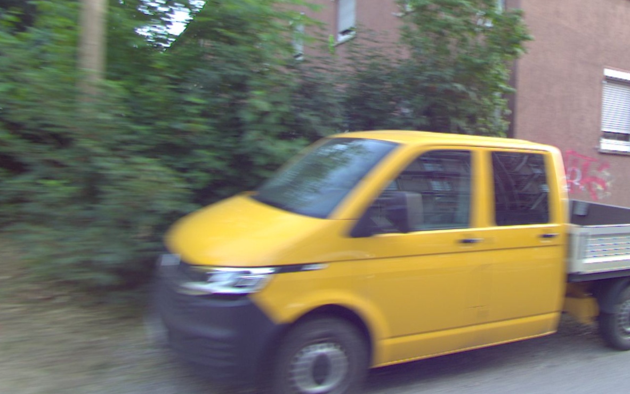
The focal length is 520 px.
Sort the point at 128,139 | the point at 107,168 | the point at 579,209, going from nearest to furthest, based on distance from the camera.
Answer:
the point at 107,168, the point at 128,139, the point at 579,209

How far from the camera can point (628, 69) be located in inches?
356

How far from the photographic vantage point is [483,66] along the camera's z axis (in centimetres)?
656

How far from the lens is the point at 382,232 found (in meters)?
3.61

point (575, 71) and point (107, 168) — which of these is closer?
point (107, 168)

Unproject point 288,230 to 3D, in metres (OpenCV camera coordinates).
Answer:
(-0.16, 0.21, 3.40)

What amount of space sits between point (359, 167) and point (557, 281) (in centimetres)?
218

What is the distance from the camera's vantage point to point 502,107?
25.1 feet

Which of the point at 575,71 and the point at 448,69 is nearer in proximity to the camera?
the point at 448,69

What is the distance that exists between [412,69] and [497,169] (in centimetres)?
373

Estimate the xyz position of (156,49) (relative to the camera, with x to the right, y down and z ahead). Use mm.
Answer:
(-1912, -1749, 6811)

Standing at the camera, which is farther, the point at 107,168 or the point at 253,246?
the point at 107,168

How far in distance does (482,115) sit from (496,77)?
725mm

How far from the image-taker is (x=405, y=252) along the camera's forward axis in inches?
144

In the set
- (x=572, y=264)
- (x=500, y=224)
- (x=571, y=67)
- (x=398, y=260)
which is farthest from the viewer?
(x=571, y=67)

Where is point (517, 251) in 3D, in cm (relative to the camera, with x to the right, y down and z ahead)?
(165, 43, 410)

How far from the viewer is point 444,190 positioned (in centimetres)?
437

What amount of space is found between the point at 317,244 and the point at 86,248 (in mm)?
1960

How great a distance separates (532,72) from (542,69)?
10.6 inches

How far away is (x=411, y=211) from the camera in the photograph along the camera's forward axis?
3.59m

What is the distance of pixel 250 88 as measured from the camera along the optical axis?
6.03m

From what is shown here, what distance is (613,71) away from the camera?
8880mm

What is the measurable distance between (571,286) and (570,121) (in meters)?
4.47
